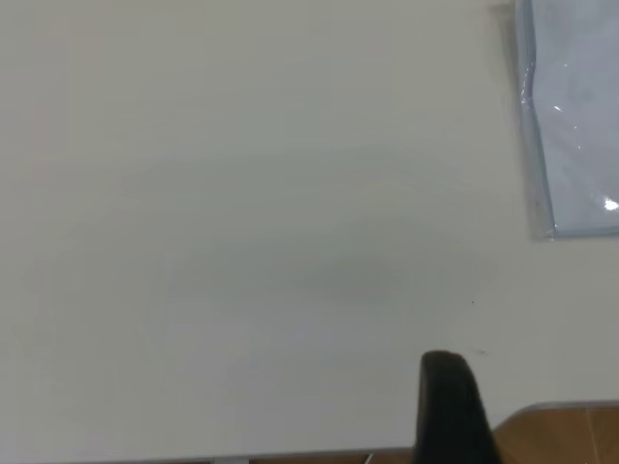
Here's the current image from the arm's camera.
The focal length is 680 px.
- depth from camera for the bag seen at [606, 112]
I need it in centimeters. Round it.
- 54 cm
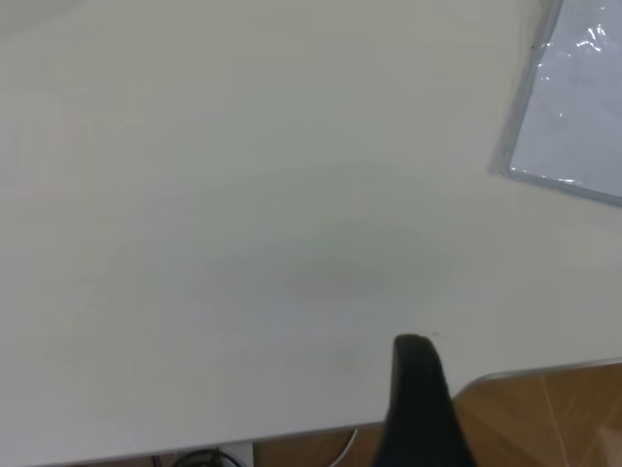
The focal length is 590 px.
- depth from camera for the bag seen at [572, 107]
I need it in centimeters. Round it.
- 55 cm
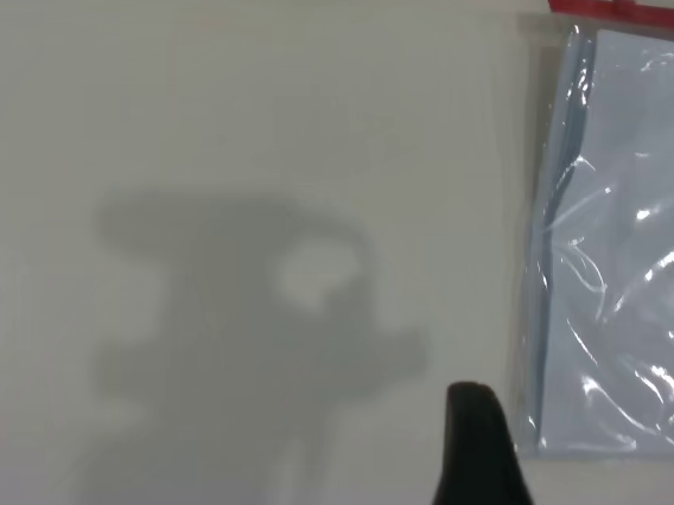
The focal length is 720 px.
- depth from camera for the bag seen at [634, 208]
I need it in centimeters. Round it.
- 38 cm
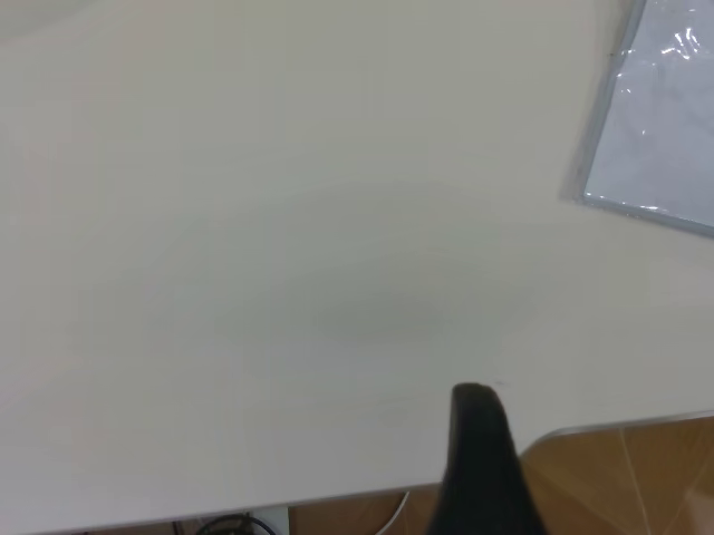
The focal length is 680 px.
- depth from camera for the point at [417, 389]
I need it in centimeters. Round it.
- 48 cm
